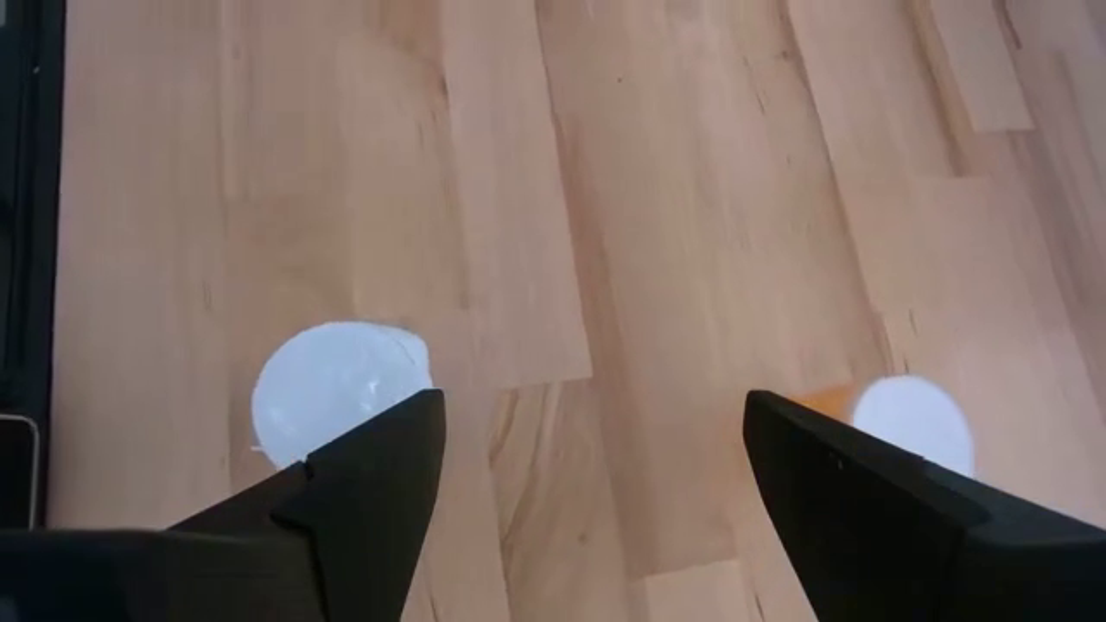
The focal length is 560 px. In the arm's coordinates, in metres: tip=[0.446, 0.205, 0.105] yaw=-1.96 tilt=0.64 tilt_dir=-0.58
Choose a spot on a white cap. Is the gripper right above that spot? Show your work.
White cap: at (337, 389)
Where the gripper would land: (536, 437)
Offset right in the picture ≈ -0.057 m
Offset up in the picture ≈ 0.007 m
Picture right, in the arm's axes = (cos(yaw), sin(yaw)) = (cos(-1.96), sin(-1.96)) = (-0.379, -0.925)
Picture up, in the arm's axes = (-sin(yaw), cos(yaw)) = (0.925, -0.379)
Move = offset right · picture right + offset up · picture up = -0.057 · (-0.379, -0.925) + 0.007 · (0.925, -0.379) = (0.028, 0.050) m
Goal = tip + move = (0.446, 0.205) + (0.028, 0.050) = (0.474, 0.255) m
Length of the move = √(0.028² + 0.050²) = 0.057 m
Lined up (within 0.02 m)? 0.057 ≥ 0.02, so no
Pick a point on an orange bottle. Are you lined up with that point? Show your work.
Orange bottle: at (913, 424)
Where the gripper would land: (536, 437)
Offset right in the picture ≈ 0.113 m
Offset up in the picture ≈ 0.003 m
Picture right, in the arm's axes = (cos(yaw), sin(yaw)) = (cos(-1.96), sin(-1.96)) = (-0.379, -0.925)
Picture up, in the arm's axes = (-sin(yaw), cos(yaw)) = (0.925, -0.379)
Move = offset right · picture right + offset up · picture up = 0.113 · (-0.379, -0.925) + 0.003 · (0.925, -0.379) = (-0.040, -0.106) m
Goal = tip + move = (0.446, 0.205) + (-0.040, -0.106) = (0.406, 0.099) m
Length of the move = √((-0.040)² + (-0.106)²) = 0.113 m
Lined up (within 0.02 m)? 0.113 ≥ 0.02, so no
